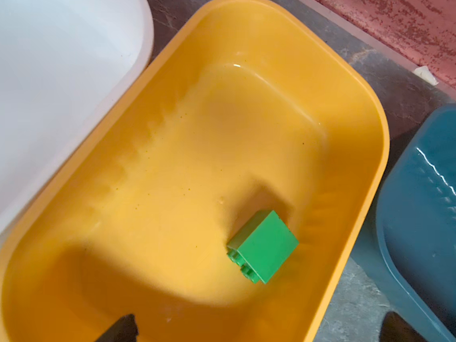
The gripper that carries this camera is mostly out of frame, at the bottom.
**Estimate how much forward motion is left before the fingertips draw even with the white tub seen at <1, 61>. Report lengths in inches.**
Around 6 in

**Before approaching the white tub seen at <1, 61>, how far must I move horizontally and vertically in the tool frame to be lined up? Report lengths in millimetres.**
Left by 176 mm; up by 69 mm

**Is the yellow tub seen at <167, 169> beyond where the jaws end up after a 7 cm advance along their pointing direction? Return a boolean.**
True

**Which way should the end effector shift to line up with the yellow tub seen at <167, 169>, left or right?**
Left

